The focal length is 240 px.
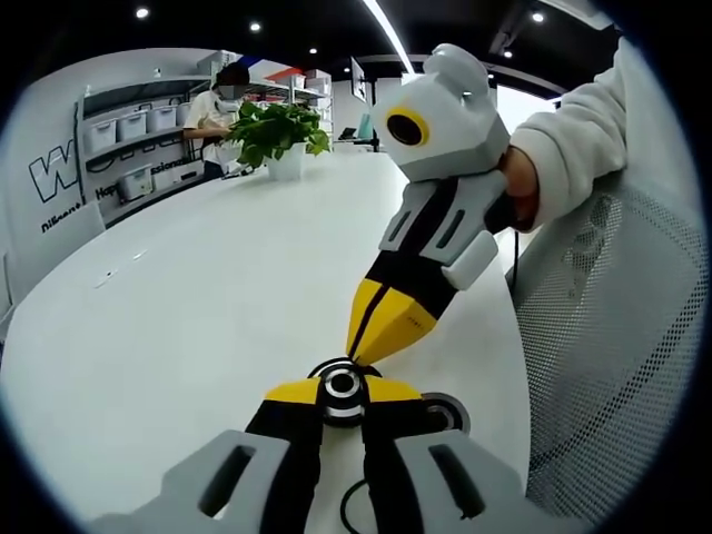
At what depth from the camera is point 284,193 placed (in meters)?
0.579

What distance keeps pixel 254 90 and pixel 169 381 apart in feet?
11.994

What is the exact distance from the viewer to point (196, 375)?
0.139 m

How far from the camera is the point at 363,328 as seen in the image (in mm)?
129

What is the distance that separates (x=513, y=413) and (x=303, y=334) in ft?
0.556

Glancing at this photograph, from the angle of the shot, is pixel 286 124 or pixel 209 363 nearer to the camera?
pixel 209 363

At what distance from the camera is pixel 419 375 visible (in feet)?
0.478

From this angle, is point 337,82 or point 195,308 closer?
point 195,308

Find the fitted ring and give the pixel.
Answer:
(323, 368)

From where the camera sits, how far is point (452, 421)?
97 millimetres

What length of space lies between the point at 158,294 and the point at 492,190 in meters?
0.344

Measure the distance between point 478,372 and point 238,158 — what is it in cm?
88.0

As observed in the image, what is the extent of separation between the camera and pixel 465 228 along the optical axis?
104mm

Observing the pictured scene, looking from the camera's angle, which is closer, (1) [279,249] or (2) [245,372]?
(2) [245,372]

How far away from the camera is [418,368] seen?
15.0 centimetres

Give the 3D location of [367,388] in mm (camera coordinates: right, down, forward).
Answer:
(7, 52, 95)

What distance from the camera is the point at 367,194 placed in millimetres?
531

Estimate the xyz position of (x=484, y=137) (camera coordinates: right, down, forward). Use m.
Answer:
(0.068, -0.069, 0.093)
